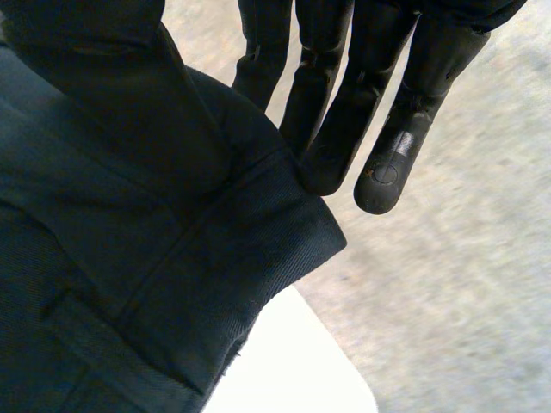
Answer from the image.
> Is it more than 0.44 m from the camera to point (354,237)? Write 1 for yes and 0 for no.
1
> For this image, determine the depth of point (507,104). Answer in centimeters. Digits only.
52.6
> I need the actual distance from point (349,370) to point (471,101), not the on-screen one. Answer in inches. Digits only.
21.2
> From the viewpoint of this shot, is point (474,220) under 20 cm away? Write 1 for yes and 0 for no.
0
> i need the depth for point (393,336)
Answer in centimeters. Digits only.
64.6
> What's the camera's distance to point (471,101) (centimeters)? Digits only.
54.5
